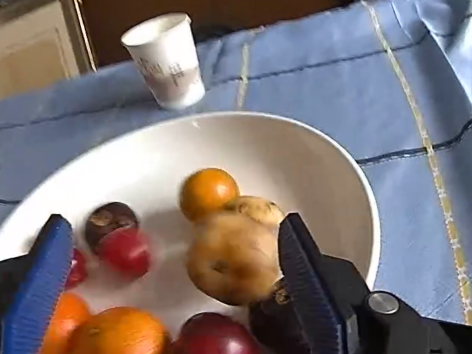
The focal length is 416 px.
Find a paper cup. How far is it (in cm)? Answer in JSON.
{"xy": [168, 62], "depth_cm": 41.8}
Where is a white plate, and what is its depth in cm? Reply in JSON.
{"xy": [350, 189], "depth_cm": 21.8}
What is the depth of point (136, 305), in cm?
23.4
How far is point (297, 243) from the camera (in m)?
0.099
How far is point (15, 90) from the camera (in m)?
1.437
